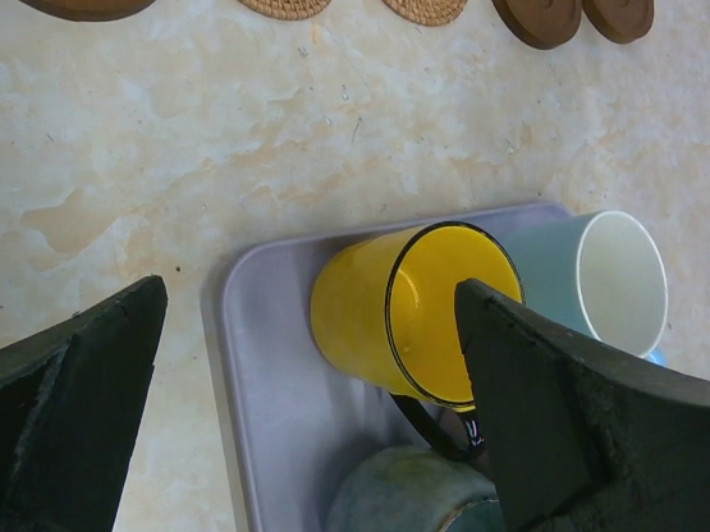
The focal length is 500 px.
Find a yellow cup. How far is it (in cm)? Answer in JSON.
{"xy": [384, 325], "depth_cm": 21.8}
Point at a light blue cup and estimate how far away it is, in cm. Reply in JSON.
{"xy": [591, 270], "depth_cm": 31.0}
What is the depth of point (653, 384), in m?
0.072
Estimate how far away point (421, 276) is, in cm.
30.9
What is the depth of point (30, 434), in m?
0.079
